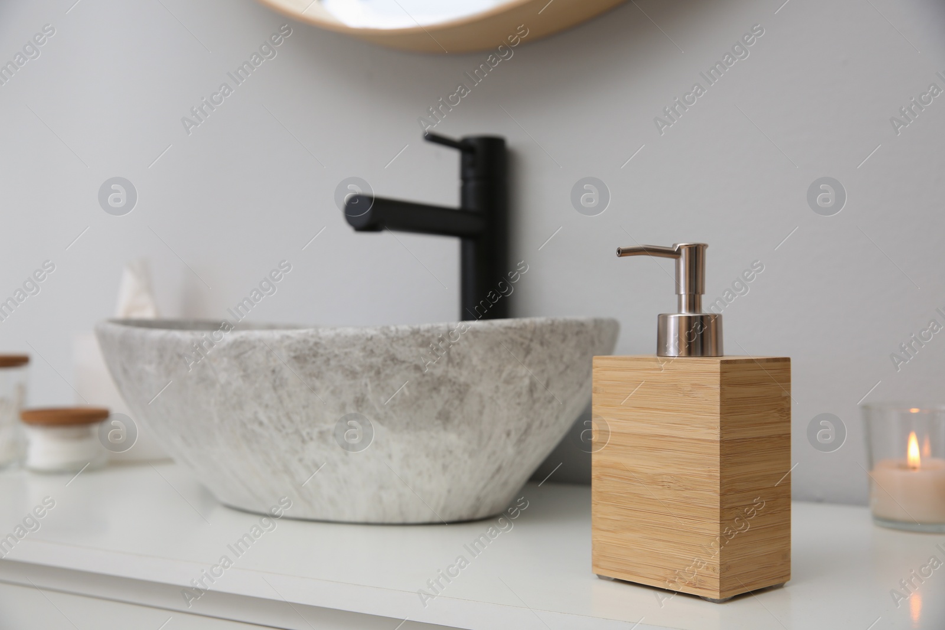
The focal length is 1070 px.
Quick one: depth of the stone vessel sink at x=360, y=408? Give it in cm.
67.5 cm

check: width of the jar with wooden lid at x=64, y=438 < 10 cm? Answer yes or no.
yes

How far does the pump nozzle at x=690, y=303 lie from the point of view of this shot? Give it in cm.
60.6 cm

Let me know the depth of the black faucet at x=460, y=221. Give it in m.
0.849 m

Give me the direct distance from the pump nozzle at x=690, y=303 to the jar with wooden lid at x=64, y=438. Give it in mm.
621 mm

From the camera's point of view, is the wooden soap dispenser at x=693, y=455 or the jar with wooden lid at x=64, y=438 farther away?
the jar with wooden lid

